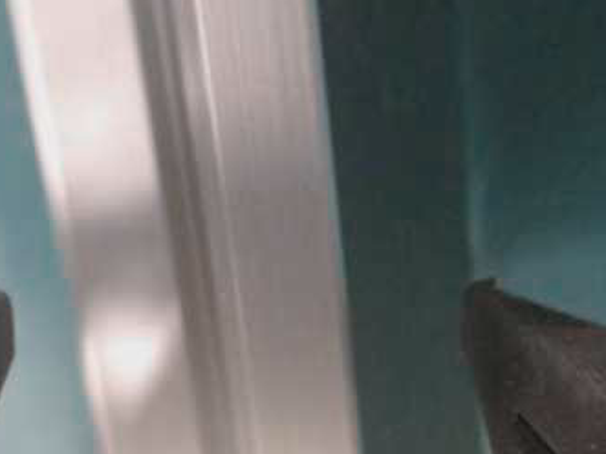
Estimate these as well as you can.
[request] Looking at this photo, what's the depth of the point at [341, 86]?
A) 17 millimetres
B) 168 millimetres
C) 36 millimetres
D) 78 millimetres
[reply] B) 168 millimetres
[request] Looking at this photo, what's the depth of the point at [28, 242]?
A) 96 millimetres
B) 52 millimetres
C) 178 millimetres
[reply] C) 178 millimetres
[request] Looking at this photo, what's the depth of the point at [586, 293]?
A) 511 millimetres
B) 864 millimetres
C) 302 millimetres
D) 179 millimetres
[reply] D) 179 millimetres
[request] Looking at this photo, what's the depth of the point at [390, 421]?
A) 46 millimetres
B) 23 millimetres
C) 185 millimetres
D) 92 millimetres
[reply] C) 185 millimetres
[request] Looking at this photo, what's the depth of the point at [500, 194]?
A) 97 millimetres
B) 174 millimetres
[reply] B) 174 millimetres
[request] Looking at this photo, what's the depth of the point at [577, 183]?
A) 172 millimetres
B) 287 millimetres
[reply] A) 172 millimetres
